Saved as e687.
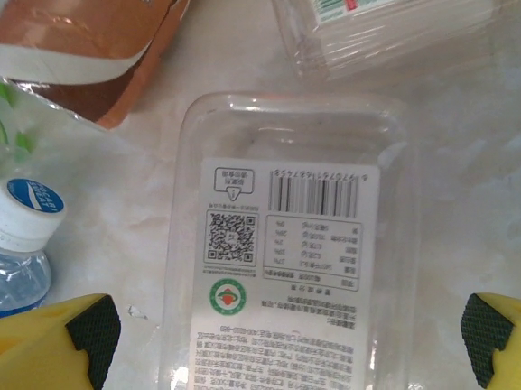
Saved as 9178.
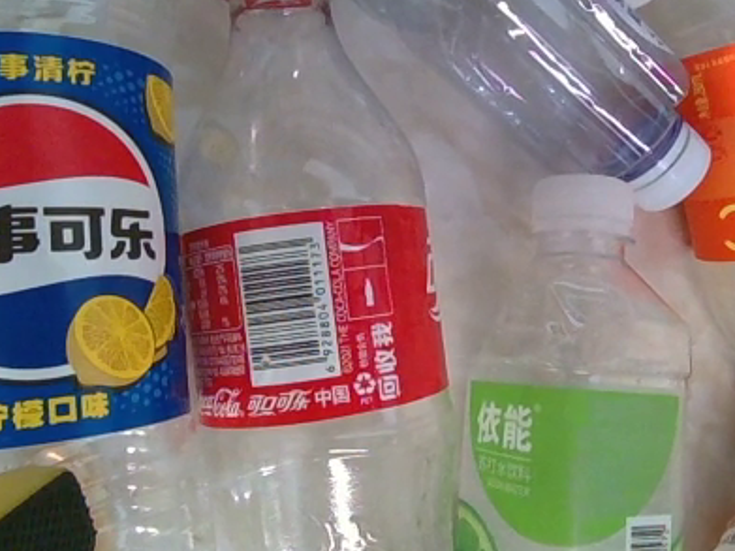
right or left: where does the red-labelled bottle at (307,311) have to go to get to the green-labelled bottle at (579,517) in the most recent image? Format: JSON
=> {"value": "right"}
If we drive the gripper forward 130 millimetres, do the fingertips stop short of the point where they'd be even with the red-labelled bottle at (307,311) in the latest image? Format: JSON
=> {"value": false}
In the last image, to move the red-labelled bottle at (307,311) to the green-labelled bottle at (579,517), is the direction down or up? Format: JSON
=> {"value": "down"}
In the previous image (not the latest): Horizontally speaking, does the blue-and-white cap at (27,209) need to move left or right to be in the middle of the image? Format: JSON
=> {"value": "right"}
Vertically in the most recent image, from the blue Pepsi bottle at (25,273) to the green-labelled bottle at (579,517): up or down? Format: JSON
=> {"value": "down"}
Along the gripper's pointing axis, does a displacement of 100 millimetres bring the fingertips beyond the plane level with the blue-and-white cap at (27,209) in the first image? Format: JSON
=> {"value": true}
